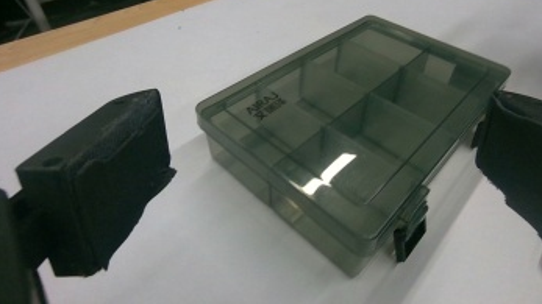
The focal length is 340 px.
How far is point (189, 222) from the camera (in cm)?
20.4
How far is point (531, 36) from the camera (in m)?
0.407
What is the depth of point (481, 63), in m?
0.268
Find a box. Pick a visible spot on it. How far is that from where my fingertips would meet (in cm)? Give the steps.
Where the fingertips would meet: at (330, 123), depth ≈ 11.2 cm
Box: at (355, 130), depth ≈ 24.9 cm
Forward = object depth − fingertip depth = 24.9 − 11.2 = 13.7 cm
Right of the fingertips ≈ 3.1 cm
Down from the fingertips ≈ 0.8 cm
Distance = √(forward² + right² + down²) = √(13.7² + 3.1² + 0.8²) = 14.1 cm
